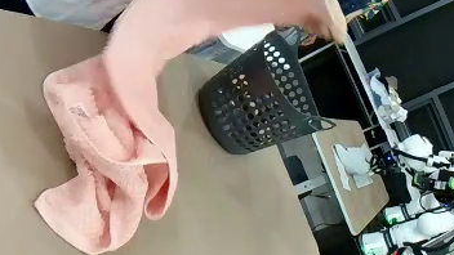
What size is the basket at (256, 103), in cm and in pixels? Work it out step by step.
Real span ≈ 20.2 cm
Edges: (235, 60), (279, 142)
Span in pixels = √((279 - 235)² + (142 - 60)²) = 93 px
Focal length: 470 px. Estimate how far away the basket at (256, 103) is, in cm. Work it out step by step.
Depth = focal length × real span / span in pixels = 470 × 20.2 / 93 = 102.1 cm
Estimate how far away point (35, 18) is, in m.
0.642
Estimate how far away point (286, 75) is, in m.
1.119
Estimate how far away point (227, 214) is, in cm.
94.7
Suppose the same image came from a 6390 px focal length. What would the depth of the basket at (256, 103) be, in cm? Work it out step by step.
Depth = focal length × real span / span in pixels = 6390 × 20.2 / 93 = 1387.9 cm
